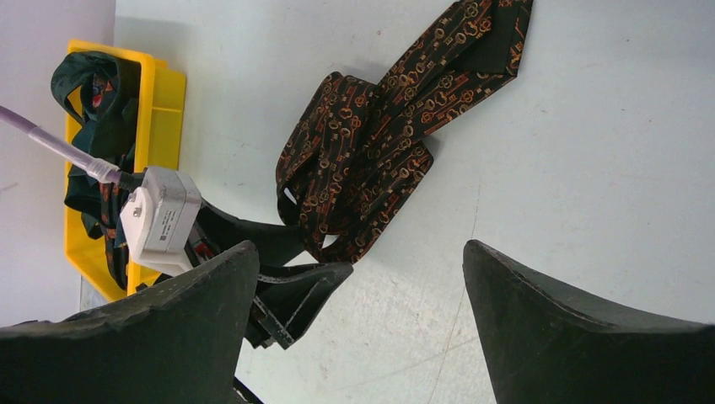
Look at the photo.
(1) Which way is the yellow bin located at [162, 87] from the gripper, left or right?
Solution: left
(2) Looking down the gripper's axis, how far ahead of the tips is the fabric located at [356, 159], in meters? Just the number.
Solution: 0.160
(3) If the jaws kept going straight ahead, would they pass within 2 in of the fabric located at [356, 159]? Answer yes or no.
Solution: No.
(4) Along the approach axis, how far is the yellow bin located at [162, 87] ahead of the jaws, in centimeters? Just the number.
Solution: 32.7
